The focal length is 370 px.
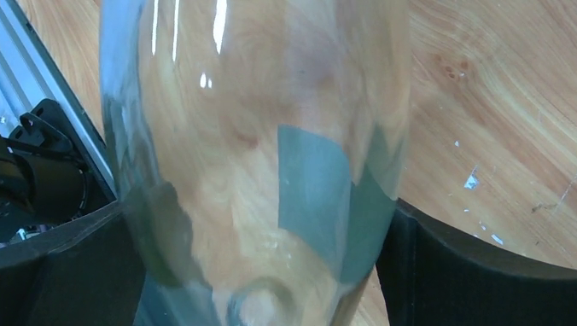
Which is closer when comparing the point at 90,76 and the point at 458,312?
the point at 458,312

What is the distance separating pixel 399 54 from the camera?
282 mm

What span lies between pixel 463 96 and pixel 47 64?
1.362 feet

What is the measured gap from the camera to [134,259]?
0.402 feet

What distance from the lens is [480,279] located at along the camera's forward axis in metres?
0.069

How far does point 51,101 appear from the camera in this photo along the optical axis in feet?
1.229

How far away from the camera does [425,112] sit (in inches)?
10.84

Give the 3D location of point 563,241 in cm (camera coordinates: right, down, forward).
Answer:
(18.0, 5.1, 24.5)

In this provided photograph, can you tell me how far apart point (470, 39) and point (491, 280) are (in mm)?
253

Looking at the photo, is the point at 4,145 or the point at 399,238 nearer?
the point at 399,238

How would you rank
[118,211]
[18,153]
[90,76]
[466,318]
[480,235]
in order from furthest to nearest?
[90,76] > [18,153] > [480,235] > [118,211] > [466,318]

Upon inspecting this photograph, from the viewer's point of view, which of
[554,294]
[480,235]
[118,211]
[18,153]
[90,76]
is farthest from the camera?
[90,76]

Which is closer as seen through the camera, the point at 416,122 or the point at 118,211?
the point at 118,211

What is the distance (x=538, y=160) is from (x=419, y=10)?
0.453ft

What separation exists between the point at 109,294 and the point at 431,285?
88 millimetres

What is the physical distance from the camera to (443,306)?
8.4 centimetres

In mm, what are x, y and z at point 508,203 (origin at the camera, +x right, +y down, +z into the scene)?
(151, 28, 256)

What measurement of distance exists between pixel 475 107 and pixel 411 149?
0.175ft

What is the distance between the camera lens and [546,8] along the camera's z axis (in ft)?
0.843

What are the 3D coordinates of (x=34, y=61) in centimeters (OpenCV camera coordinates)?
(-28.4, -11.4, 39.4)

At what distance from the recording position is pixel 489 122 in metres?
0.263

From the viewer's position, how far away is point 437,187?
0.883 feet

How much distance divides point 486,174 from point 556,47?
100 millimetres
